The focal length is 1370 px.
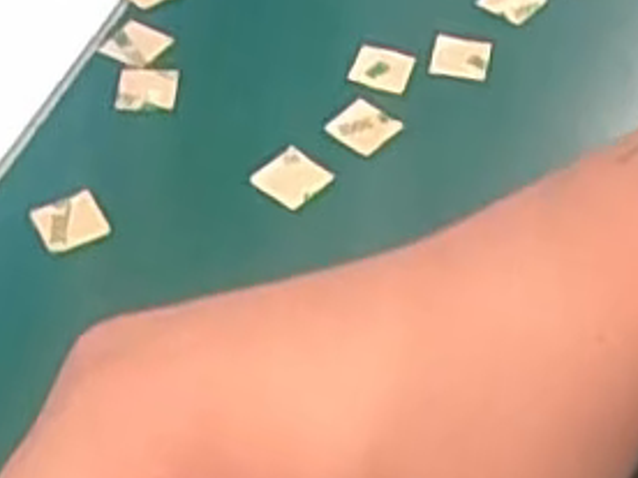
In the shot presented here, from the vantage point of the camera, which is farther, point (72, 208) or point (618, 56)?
point (618, 56)

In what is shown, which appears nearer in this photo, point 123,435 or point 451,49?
point 123,435

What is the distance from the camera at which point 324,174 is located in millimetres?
339

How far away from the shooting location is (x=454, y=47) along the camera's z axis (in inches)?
14.64

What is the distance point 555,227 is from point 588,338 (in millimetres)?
24

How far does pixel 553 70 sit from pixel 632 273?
0.519ft

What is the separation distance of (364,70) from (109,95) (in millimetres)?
68

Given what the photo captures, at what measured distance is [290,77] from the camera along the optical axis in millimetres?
366

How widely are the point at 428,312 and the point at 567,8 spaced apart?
0.201m

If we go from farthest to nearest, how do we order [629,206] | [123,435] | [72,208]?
[72,208] > [629,206] > [123,435]

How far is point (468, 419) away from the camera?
0.202m

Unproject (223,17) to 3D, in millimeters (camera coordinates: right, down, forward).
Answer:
(-27, -62, 382)

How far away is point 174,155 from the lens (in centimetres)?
34.8

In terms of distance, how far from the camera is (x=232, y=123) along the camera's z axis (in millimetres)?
354

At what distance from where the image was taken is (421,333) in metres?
0.207

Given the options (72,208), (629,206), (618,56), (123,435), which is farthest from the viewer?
(618,56)

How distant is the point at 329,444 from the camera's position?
19.9cm

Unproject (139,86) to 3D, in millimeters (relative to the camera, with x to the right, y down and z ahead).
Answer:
(-47, -40, 361)

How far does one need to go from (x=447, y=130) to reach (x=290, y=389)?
0.166 metres

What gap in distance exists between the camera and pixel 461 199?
0.341m

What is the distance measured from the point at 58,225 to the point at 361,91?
88 millimetres

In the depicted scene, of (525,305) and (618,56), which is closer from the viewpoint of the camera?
(525,305)

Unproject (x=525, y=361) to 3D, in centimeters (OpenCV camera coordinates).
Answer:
(3.1, 1.8, 20.7)
